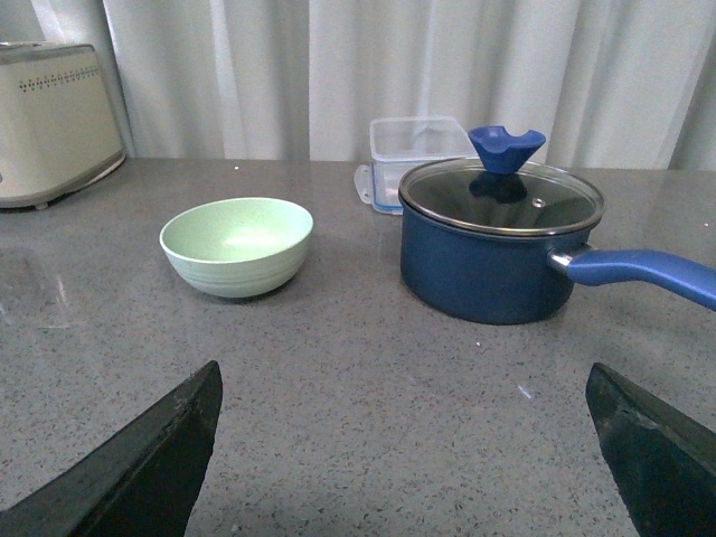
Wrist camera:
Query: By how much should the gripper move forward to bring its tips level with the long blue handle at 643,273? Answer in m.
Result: 0.162 meters from the fingertips.
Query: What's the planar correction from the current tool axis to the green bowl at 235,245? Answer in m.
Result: Shift 0.135 meters left and 0.134 meters down.
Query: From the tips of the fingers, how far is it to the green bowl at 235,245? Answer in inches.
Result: 15.2 inches away.
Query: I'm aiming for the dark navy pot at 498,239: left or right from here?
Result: I'm going with right.
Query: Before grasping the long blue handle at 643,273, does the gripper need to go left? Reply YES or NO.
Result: NO
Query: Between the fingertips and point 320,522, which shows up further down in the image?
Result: Point 320,522 is further down in the image.
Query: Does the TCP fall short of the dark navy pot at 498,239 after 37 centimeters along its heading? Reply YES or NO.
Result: NO
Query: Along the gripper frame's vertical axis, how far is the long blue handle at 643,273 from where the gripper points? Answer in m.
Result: Go 0.067 meters down.
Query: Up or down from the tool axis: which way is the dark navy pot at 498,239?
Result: Move down.
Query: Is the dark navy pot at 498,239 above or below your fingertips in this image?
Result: In the image, the dark navy pot at 498,239 is above the fingertips.
